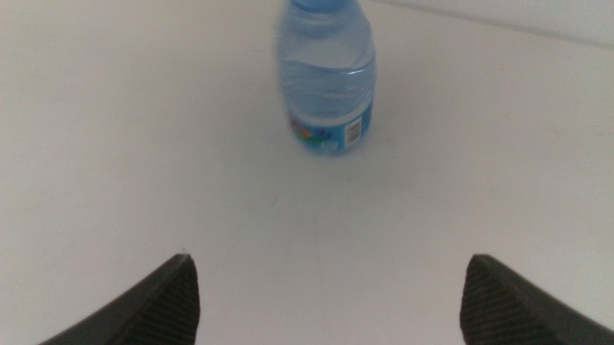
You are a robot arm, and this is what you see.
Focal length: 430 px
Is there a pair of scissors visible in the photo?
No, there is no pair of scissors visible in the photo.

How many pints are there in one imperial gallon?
There are eight pints in one imperial gallon.

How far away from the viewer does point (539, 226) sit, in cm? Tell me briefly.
Around 32.6 cm.

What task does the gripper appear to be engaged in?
The gripper appears to be approaching an object on a pale surface, possibly in order to grasp it.

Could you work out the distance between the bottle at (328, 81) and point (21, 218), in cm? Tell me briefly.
My estimate is 28.0 cm.

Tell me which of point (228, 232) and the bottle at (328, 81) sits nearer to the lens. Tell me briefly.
Pretty sure it's the bottle at (328, 81).

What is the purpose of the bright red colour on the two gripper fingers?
The gripper fingers are dark, not bright red.

